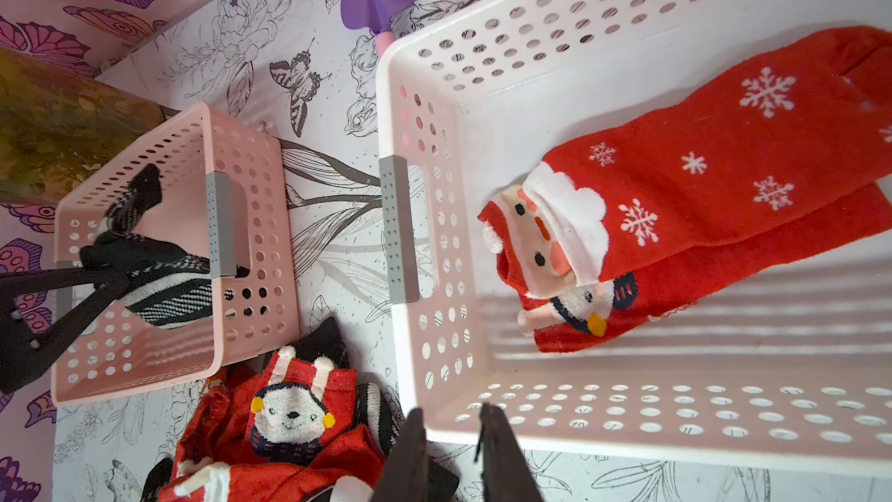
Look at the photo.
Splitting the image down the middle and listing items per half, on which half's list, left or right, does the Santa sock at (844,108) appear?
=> right
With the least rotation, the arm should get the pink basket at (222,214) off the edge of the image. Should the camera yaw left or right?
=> right
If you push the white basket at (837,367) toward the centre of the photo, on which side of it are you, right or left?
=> right
